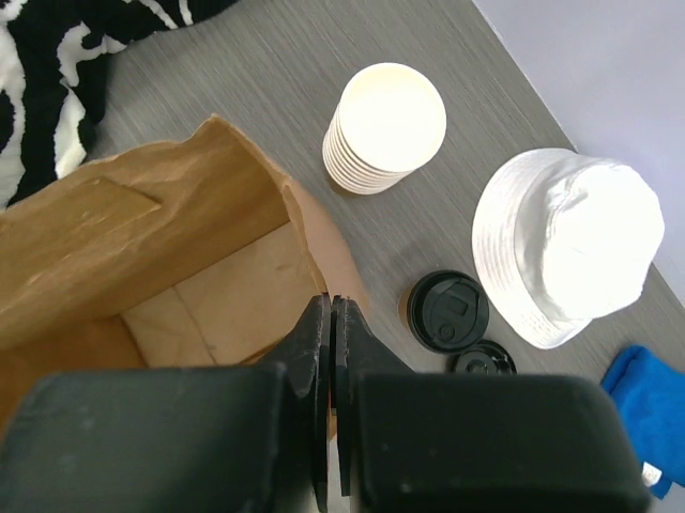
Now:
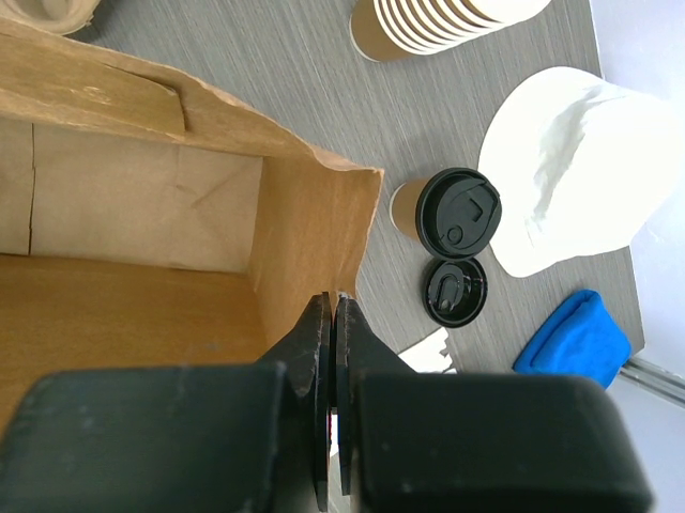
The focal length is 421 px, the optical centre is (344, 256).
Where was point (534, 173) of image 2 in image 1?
[523, 251]
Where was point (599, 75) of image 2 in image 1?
[570, 145]
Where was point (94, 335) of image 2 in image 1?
hidden
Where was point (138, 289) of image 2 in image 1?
hidden
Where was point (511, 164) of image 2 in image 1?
[501, 247]
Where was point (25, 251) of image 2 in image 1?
hidden
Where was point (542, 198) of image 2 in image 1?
[535, 272]
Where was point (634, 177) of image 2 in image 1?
[612, 237]
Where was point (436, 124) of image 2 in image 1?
[422, 232]
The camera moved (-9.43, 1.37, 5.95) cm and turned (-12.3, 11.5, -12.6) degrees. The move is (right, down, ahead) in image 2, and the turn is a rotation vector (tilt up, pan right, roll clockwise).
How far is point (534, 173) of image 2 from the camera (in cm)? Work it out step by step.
Match in image 1: (523, 251)
Lens distortion: small
With the camera's turn undone = (523, 251) rotated by (12.3, -11.5, 12.6) degrees = (439, 191)
Parallax in x = 439 - 534 = -95 px
Pixels from centre = 439 - 344 = 95 px
Depth = (focal length * move right - pixels from centre * move ahead) / parallax = (421 * (-9.43) - 95 * 5.95) / (-95) = (-3970.03 - 565.25) / (-95) = -4535.28 / (-95) = 47.7 cm
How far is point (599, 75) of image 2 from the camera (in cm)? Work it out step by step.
Match in image 1: (570, 145)
Lens distortion: small
With the camera's turn undone = (570, 145) rotated by (12.3, -11.5, 12.6) degrees = (509, 100)
Parallax in x = 509 - 599 = -90 px
Pixels from centre = 509 - 344 = 165 px
Depth = (focal length * move right - pixels from centre * move ahead) / parallax = (421 * (-9.43) - 165 * 5.95) / (-90) = (-3970.03 - 981.75) / (-90) = -4951.78 / (-90) = 55.0 cm
